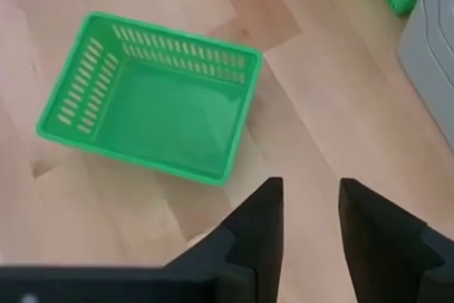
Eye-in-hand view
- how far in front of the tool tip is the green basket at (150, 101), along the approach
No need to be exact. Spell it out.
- twenty-three centimetres
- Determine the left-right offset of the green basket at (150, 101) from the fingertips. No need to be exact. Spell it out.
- left: thirteen centimetres
